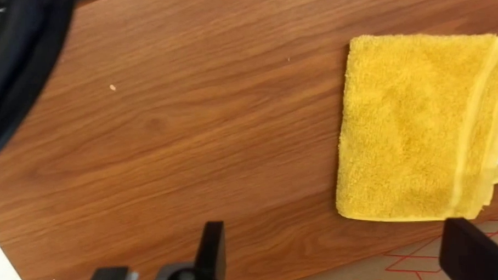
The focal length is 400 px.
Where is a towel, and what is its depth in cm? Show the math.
Location: (437, 89)
Endpoints: (438, 219), (448, 36)
Apparent size = √((448 - 438)² + (219 - 36)²) = 183 px
True size ≈ 18.7 cm
Depth = focal length × true size / apparent size = 400 × 18.7 / 183 = 40.9 cm
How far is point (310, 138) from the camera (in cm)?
41.8
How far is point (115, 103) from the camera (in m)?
0.395
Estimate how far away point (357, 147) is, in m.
0.406
